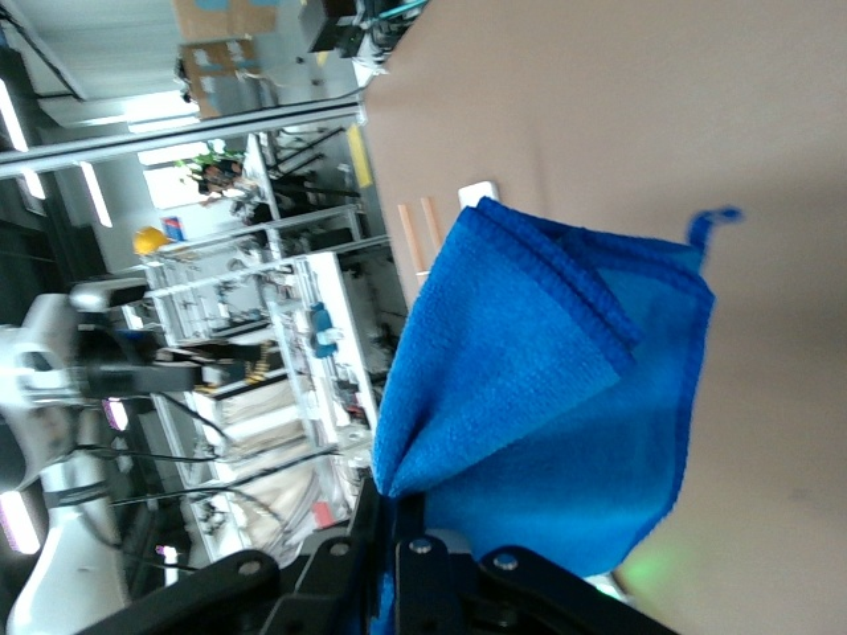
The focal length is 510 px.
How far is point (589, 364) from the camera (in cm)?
14.1
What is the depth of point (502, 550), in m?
0.11
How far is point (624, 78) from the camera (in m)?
0.53
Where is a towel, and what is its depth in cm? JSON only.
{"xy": [539, 400], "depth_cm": 14.6}
